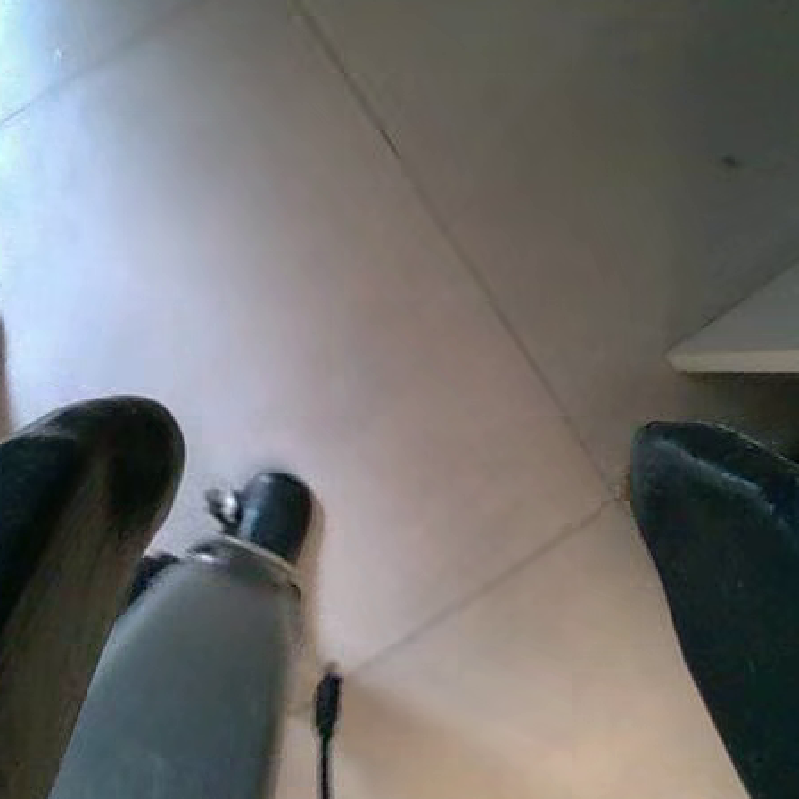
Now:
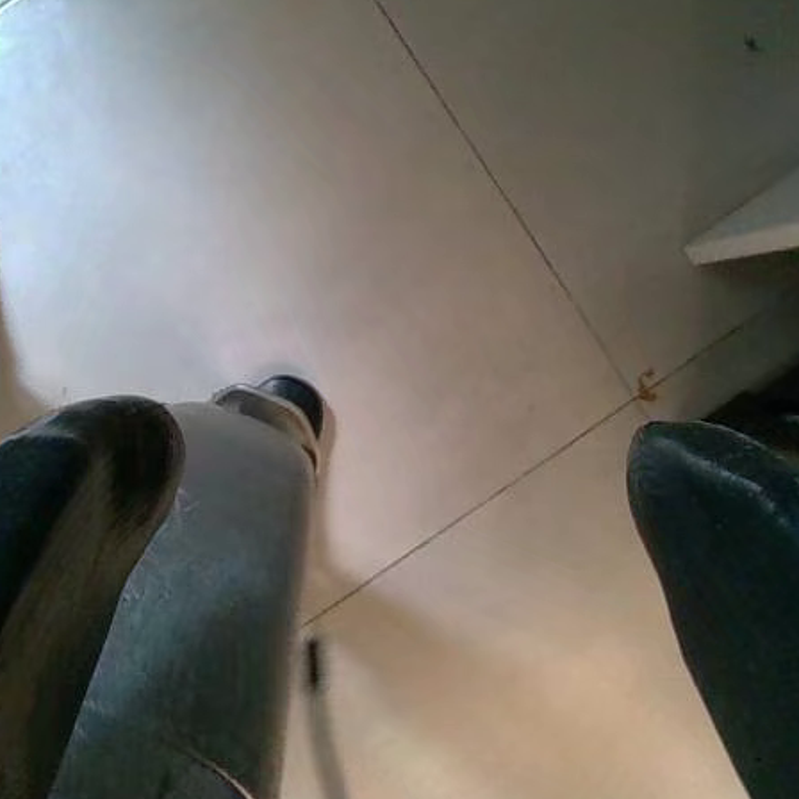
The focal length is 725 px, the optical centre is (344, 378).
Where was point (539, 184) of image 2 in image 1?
[526, 291]
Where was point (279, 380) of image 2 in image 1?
[268, 476]
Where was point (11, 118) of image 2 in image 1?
[22, 220]
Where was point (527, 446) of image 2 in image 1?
[512, 543]
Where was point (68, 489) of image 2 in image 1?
on the gripper
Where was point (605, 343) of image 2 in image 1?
[589, 444]
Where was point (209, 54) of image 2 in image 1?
[212, 164]
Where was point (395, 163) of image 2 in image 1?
[387, 268]
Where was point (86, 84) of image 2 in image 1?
[94, 190]
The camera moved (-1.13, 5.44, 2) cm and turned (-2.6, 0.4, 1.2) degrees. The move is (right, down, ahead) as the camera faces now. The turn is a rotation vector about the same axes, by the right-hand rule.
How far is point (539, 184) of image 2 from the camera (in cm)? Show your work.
Same point in image 1: (526, 291)
Lens distortion: small
Without the rotation = (526, 291) rotated by (2.6, -0.4, -1.2) degrees = (520, 254)
Parallax in y = 254 − 184 = 70 px
Pixels from centre = 254 − 378 = -124 px
Depth = (focal length × move down − pixels from centre × move ahead) / parallax = (725 × 5.44 − (-124) × 2) / 70 = (3944 − (-248)) / 70 = 4192 / 70 = 59.9 cm
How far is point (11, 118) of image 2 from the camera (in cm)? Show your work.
Same point in image 1: (22, 220)
Lens distortion: small
Without the rotation = (22, 220) rotated by (2.6, -0.4, -1.2) degrees = (9, 192)
Parallax in y = 192 − 118 = 74 px
Pixels from centre = 192 − 378 = -186 px
Depth = (focal length × move down − pixels from centre × move ahead) / parallax = (725 × 5.44 − (-186) × 2) / 74 = (3944 − (-372)) / 74 = 4316 / 74 = 58.3 cm
